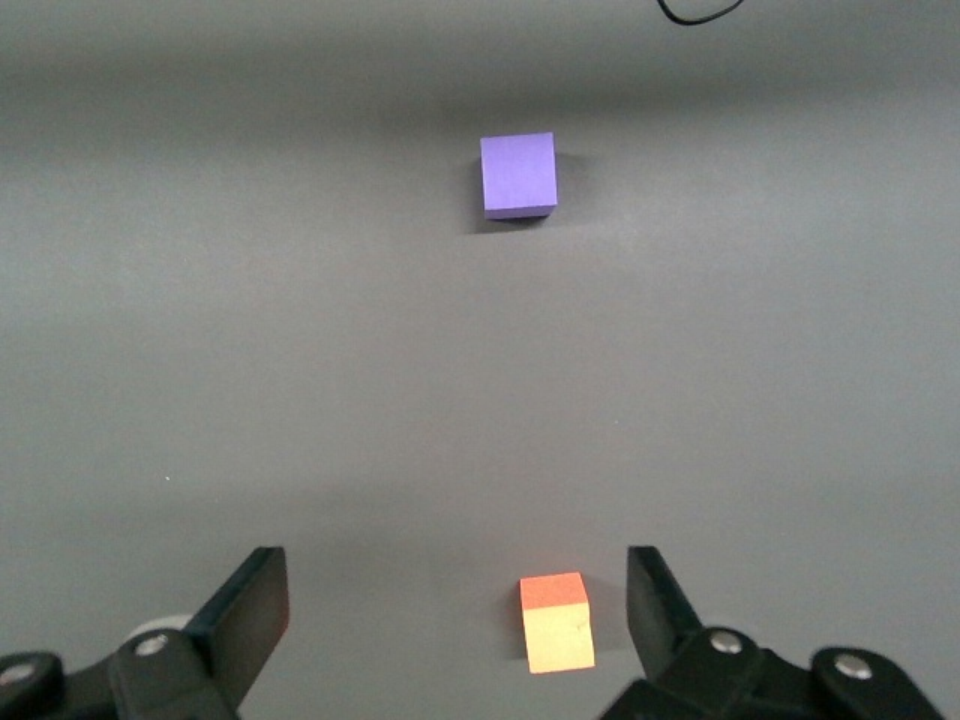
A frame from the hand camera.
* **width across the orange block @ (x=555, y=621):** 63mm.
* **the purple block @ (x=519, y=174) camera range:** 486mm.
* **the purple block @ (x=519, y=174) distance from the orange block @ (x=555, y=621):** 397mm.
